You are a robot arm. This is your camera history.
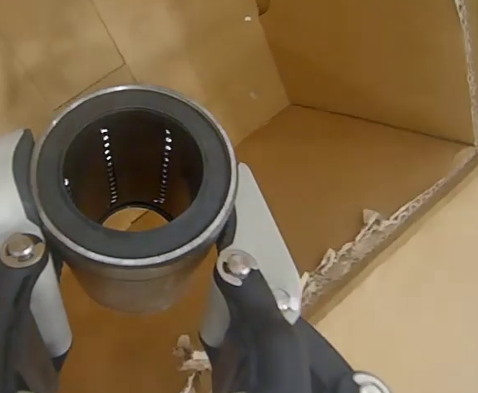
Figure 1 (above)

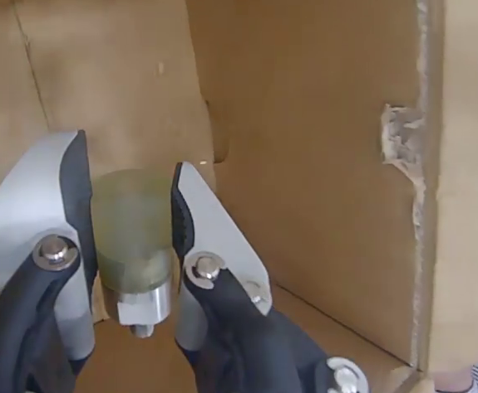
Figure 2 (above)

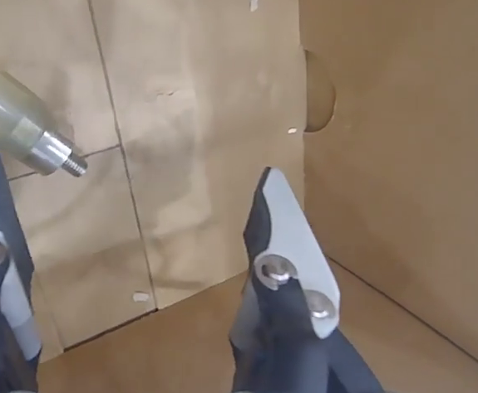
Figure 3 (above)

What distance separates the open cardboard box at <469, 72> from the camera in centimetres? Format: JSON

{"value_cm": 16.5}

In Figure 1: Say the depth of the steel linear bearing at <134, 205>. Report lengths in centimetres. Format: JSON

{"value_cm": 15.2}

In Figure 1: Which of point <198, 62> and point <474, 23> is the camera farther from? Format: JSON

{"value": "point <198, 62>"}

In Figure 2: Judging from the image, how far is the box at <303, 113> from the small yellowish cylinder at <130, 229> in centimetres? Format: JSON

{"value_cm": 14.3}

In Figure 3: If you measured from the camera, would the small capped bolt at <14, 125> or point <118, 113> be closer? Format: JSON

{"value": "small capped bolt at <14, 125>"}

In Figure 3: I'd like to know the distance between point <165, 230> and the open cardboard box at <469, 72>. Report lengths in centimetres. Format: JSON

{"value_cm": 15.5}

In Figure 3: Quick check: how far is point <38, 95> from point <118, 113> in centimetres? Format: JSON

{"value_cm": 3.9}

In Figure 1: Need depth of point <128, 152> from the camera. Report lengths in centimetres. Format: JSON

{"value_cm": 11.9}

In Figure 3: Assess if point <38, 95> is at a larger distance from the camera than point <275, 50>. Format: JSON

{"value": false}

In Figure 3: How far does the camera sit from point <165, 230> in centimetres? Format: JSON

{"value_cm": 22.6}

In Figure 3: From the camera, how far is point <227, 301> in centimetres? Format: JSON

{"value_cm": 25.2}

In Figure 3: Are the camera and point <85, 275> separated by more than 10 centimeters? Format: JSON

{"value": true}

